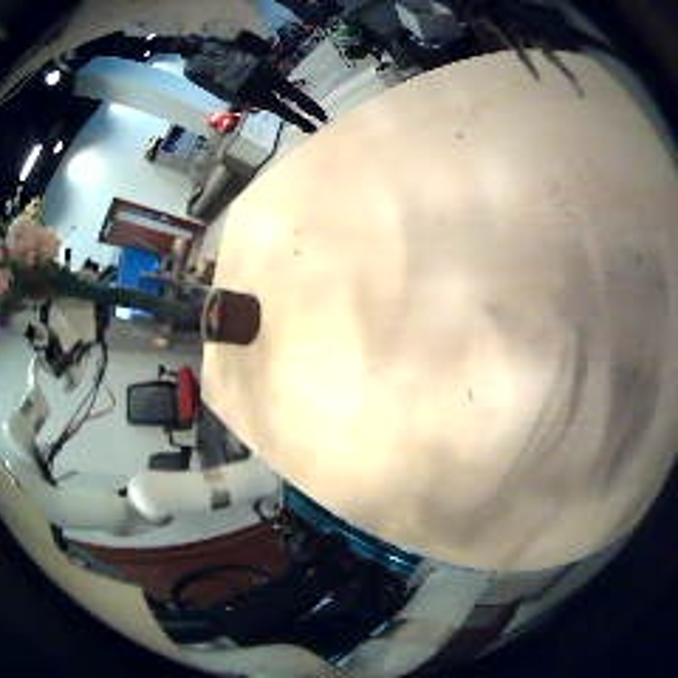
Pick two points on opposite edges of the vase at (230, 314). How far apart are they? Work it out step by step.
Real size ≈ 10.3 cm
Opposite edges: (230, 292), (230, 343)
Apparent size = 343 − 292 = 51 px
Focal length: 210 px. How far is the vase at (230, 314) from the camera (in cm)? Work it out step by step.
Depth = focal length × real size / apparent size = 210 × 10.3 / 51 = 42.4 cm
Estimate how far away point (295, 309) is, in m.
0.369
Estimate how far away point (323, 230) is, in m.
0.353
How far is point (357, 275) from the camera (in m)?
0.287
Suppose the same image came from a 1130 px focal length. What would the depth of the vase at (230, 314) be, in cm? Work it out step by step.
Depth = focal length × real size / apparent size = 1130 × 10.3 / 51 = 228.2 cm
